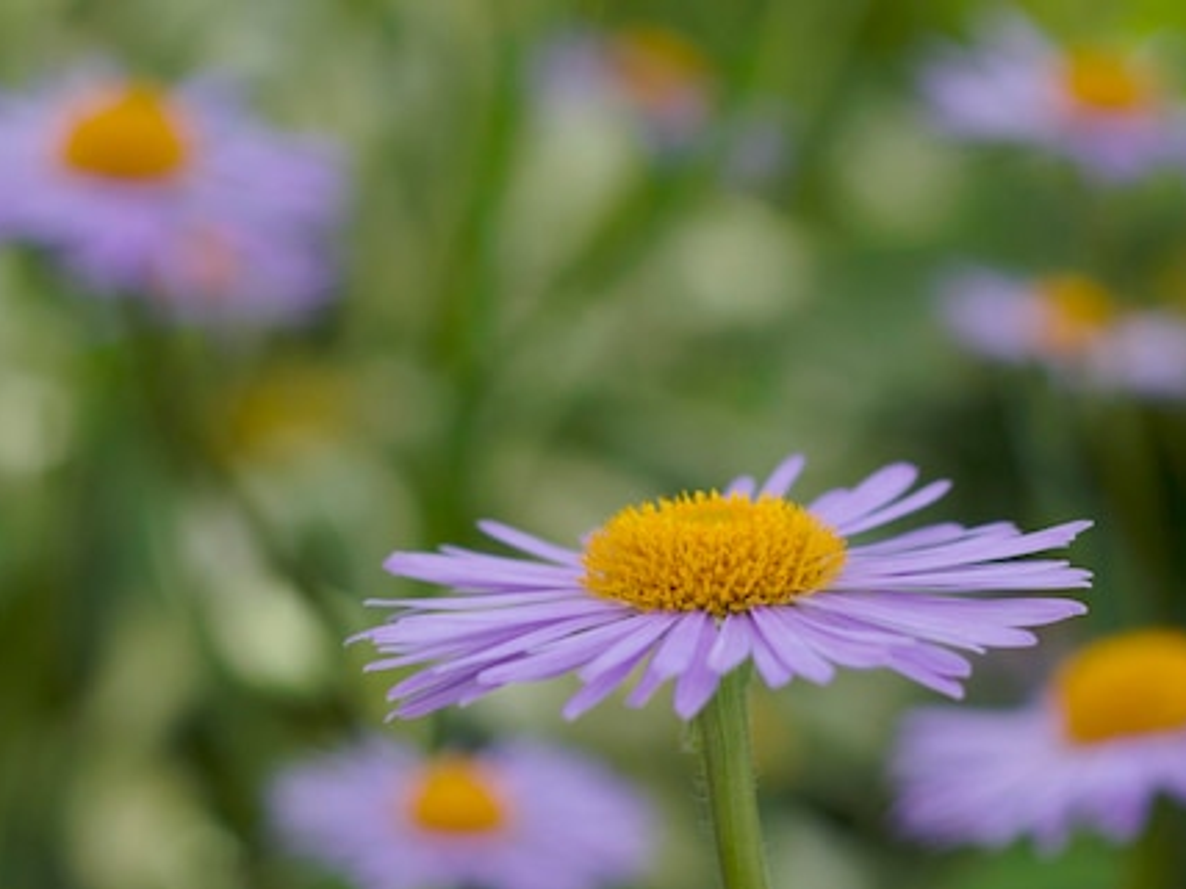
[request] Depth order question: does the purple daisy flower at (727, 596) come after the blurred background flower at (1148, 740) going away from the camera? (yes/no)
[reply] No
[request] Depth order question: does the yellow pollen disc at (713, 555) come after the spot at (267, 164) going away from the camera? (yes/no)
[reply] No
[request] Depth order question: does the spot at (181, 134) come after the spot at (378, 857) going away from the camera? (yes/no)
[reply] Yes
[request] Find the distance between the purple daisy flower at (727, 596) and the blurred background flower at (1148, 740).
[reply] Measured in 3D, the distance from the purple daisy flower at (727, 596) to the blurred background flower at (1148, 740) is 4.4 in.
[request] How far are the spot at (378, 857) and the yellow pollen disc at (713, 555) from each other?
[reply] Measured in 3D, the distance from the spot at (378, 857) to the yellow pollen disc at (713, 555) is 5.1 in.
[request] If you stretched a string from the spot at (181, 134) straight to the spot at (267, 164), how long would it be?
[reply] Measured in 3D, the distance from the spot at (181, 134) to the spot at (267, 164) is 0.4 in.
[request] What's the distance from my viewpoint to the spot at (392, 837)?
[reply] In this image, the depth of the spot at (392, 837) is roughly 13.5 in.
